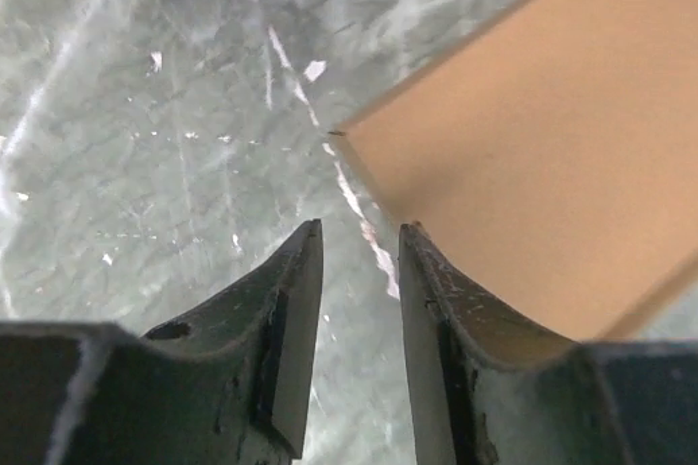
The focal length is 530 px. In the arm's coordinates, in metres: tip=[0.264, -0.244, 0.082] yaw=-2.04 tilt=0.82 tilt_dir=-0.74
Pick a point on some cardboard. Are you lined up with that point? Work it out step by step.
Cardboard: at (604, 140)
Going straight down, the gripper lands at: (327, 200)
Error right in the picture ≈ 0.109 m
Error up in the picture ≈ 0.024 m
Picture right, in the arm's axes = (cos(yaw), sin(yaw)) = (cos(-2.04), sin(-2.04)) = (-0.452, -0.892)
Picture up, in the arm's axes = (-sin(yaw), cos(yaw)) = (0.892, -0.452)
Move = error right · picture right + error up · picture up = 0.109 · (-0.452, -0.892) + 0.024 · (0.892, -0.452) = (-0.028, -0.108) m
Target = tip + move = (0.264, -0.244) + (-0.028, -0.108) = (0.236, -0.352) m
Length of the move = √((-0.028)² + (-0.108)²) = 0.112 m
Lined up (within 0.02 m)? 0.112 ≥ 0.02, so no
